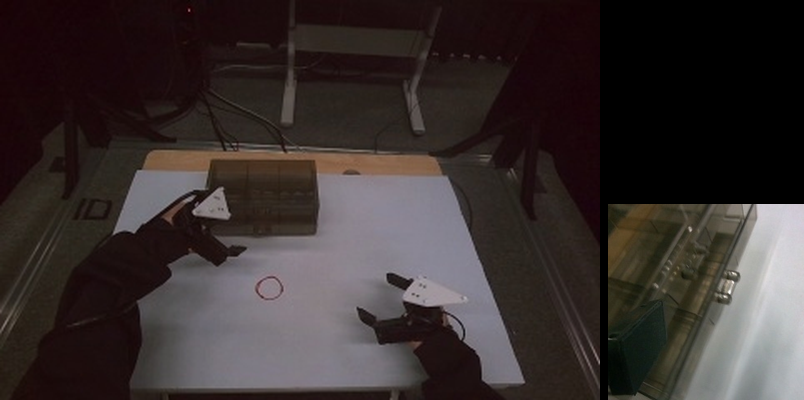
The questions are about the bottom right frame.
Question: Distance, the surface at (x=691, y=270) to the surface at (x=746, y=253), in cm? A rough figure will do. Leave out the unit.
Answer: 13

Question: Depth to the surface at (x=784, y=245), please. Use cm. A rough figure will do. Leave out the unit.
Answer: 23

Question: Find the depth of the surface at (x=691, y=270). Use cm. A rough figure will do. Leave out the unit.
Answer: 15

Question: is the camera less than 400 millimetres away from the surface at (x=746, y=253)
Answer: Yes.

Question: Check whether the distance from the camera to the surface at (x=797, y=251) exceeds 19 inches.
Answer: No.

